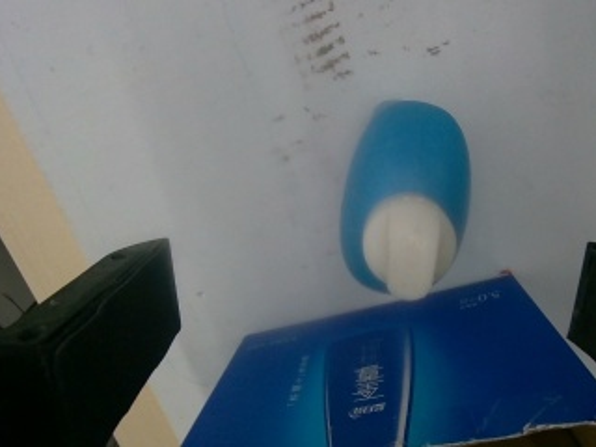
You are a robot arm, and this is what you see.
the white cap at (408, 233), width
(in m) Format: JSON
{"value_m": 0.032}
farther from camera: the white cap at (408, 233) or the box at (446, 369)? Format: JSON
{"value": "box"}
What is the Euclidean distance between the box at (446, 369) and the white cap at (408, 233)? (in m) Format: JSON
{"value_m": 0.151}
